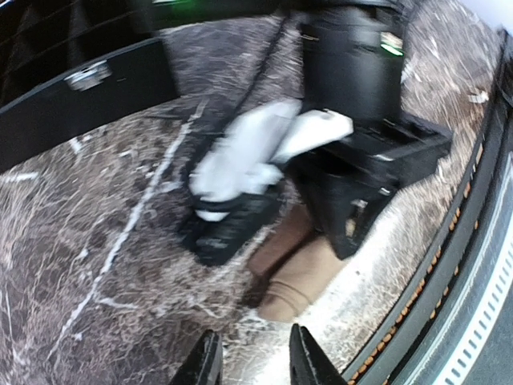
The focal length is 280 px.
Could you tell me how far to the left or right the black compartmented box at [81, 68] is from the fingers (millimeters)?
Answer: Left: 126 millimeters.
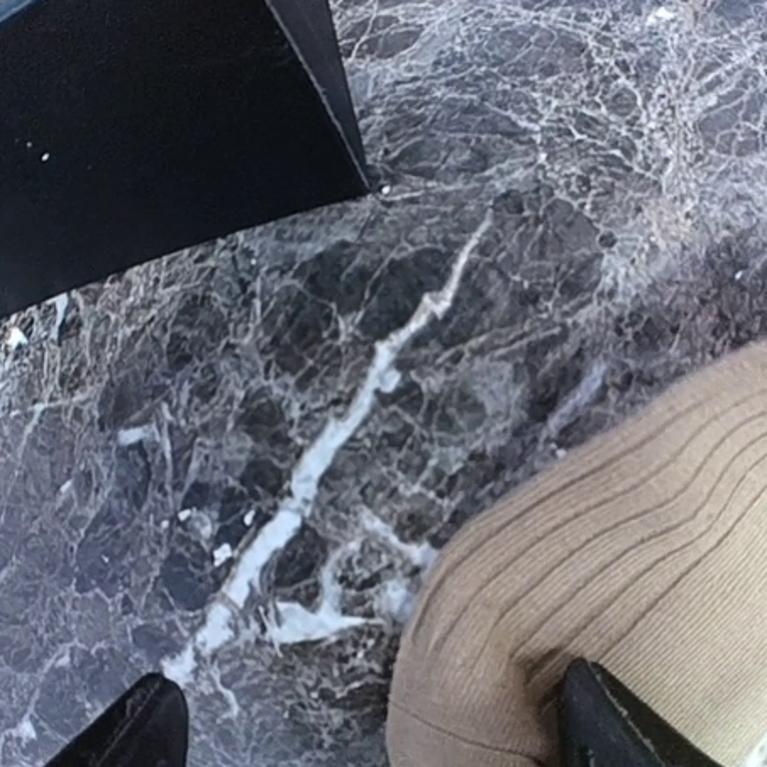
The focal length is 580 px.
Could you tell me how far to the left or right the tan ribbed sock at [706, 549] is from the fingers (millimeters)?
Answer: Right: 60 millimeters.
